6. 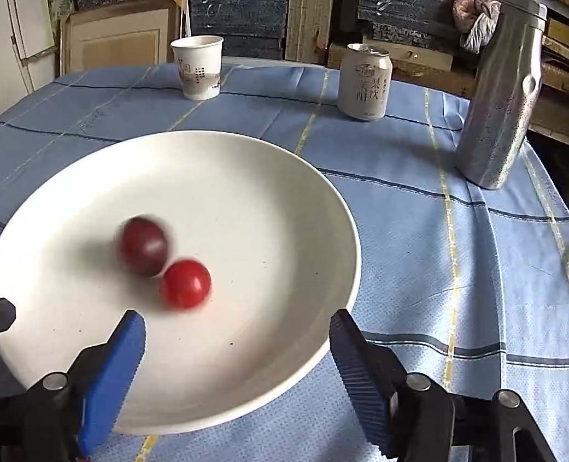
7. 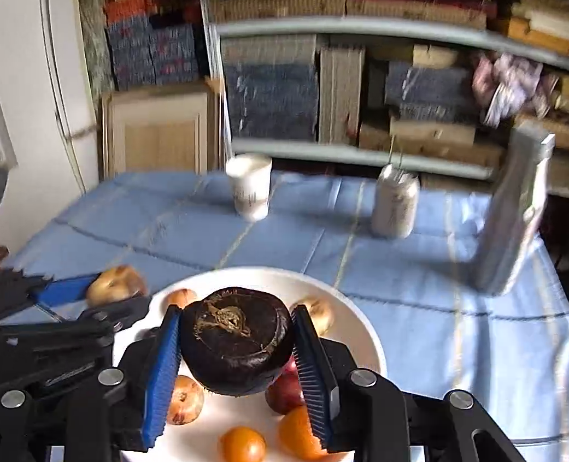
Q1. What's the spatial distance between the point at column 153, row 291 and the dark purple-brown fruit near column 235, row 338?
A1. 34.0cm.

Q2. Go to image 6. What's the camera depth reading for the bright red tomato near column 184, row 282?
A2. 18.0cm.

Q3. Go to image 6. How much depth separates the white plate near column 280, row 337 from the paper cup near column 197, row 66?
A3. 21.6cm.

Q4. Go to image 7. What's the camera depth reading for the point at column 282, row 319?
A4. 10.8cm.

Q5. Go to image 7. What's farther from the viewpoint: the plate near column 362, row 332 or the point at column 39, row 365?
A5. The plate near column 362, row 332.

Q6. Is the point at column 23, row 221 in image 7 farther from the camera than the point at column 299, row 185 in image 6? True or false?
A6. True.

